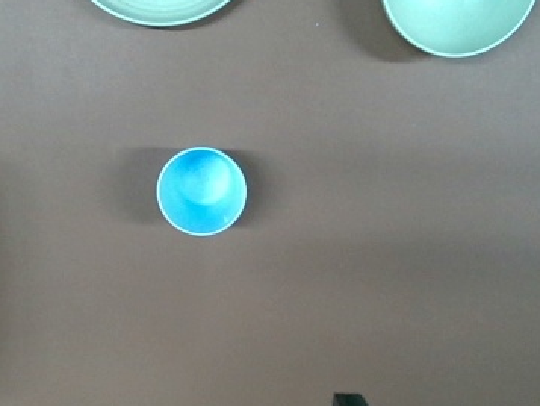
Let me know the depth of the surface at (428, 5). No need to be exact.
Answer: 561 mm
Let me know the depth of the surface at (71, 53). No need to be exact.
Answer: 548 mm
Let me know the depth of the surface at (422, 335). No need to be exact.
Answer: 637 mm
